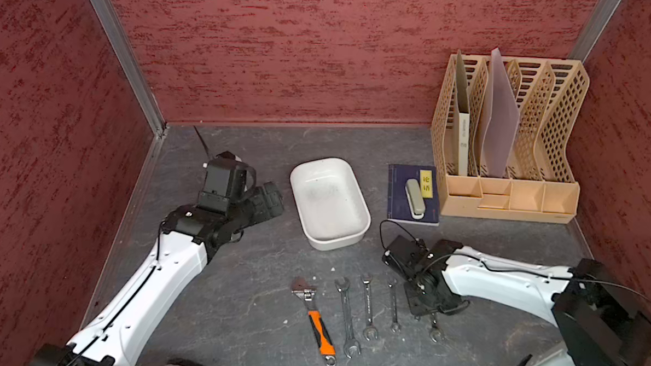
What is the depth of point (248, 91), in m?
1.163
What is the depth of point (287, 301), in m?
0.885
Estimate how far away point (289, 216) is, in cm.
102.7
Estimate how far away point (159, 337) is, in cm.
83.8
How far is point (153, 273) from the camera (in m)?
0.491
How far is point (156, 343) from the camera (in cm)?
82.9
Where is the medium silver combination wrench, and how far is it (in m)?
(370, 332), 0.842 m
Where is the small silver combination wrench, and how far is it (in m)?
(395, 324), 0.860 m
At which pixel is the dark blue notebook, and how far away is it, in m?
(398, 208), 1.035 m
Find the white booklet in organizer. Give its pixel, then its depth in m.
(465, 118), 0.858 m
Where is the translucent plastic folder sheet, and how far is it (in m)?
(500, 132), 0.975 m
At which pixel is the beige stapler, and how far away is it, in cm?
(412, 191), 103.5 cm
